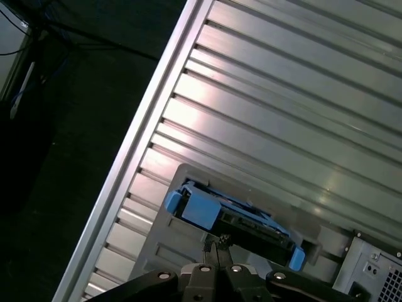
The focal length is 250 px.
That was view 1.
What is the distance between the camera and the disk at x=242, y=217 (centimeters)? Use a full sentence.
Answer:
In camera coordinates, the disk at x=242, y=217 has a depth of 20.8 cm.
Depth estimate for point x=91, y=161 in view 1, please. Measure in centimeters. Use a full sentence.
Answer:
From the lens, point x=91, y=161 in view 1 is about 119.1 cm away.
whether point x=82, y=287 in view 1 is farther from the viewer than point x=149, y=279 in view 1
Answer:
Yes.
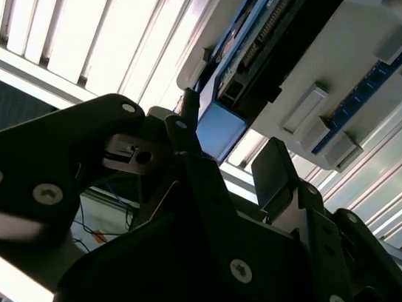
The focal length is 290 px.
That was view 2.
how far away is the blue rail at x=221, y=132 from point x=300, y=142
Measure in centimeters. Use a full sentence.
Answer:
Measured point to point, point x=300, y=142 and the blue rail at x=221, y=132 are 19.1 cm apart.
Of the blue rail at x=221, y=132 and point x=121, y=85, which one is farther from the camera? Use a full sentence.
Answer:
Of point x=121, y=85 and the blue rail at x=221, y=132, the one with the larger depth is point x=121, y=85.
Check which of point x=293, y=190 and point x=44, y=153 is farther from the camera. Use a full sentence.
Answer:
From the camera's viewpoint, the farther of point x=293, y=190 and point x=44, y=153 is point x=293, y=190.
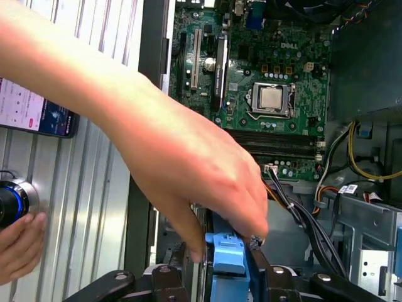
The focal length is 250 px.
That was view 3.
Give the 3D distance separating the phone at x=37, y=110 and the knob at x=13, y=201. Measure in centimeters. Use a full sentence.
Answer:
In the real scene, the phone at x=37, y=110 and the knob at x=13, y=201 are separated by 13.5 cm, point to point.
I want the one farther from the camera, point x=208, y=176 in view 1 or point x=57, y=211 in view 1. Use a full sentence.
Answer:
Out of point x=208, y=176 in view 1 and point x=57, y=211 in view 1, the one further from the camera is point x=57, y=211 in view 1.
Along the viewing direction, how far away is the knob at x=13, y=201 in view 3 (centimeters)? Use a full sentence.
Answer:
The knob at x=13, y=201 in view 3 has a depth from the camera of 34.5 cm.
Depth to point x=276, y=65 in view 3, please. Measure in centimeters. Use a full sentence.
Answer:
The estimated depth of point x=276, y=65 in view 3 from the camera is 37.4 cm.
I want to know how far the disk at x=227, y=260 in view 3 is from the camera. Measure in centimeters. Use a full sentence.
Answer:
The distance between the lens and the disk at x=227, y=260 in view 3 is 12.4 cm.
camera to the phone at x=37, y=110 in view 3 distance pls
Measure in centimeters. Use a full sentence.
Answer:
The depth at the phone at x=37, y=110 in view 3 is 36.7 cm.
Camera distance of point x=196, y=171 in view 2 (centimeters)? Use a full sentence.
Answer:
Seen from the camera, point x=196, y=171 in view 2 lies at a depth of 8.7 cm.
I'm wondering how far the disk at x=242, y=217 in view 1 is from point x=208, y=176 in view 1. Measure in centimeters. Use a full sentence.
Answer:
The 3D distance between point x=208, y=176 in view 1 and the disk at x=242, y=217 in view 1 comes to 14.6 cm.
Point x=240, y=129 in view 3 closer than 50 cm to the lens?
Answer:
Yes.
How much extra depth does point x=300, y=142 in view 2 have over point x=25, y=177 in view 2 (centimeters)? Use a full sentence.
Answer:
Behind point x=25, y=177 in view 2, at a greater camera distance, sits point x=300, y=142 in view 2, by 24.6 cm.
